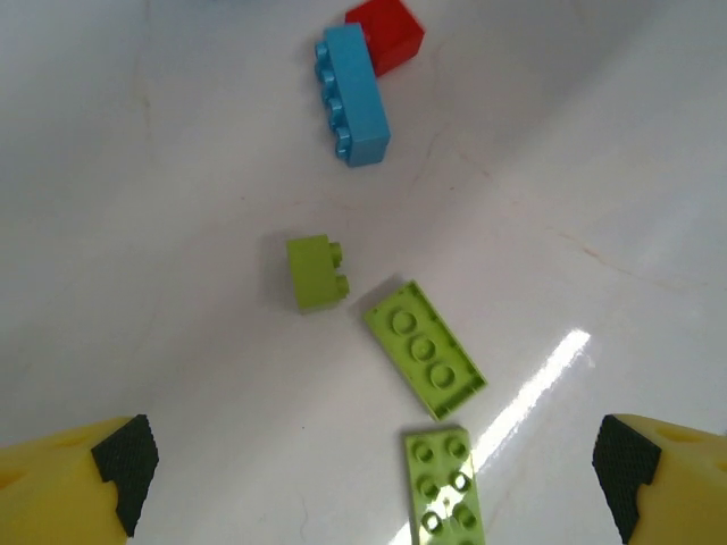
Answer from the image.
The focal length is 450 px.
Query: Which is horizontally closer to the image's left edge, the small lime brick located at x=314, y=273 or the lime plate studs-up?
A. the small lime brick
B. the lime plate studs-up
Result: A
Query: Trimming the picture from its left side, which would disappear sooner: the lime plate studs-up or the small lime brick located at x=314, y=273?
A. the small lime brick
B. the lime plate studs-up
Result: A
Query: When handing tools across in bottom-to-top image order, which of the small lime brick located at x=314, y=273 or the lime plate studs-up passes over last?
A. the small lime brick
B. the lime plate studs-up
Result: A
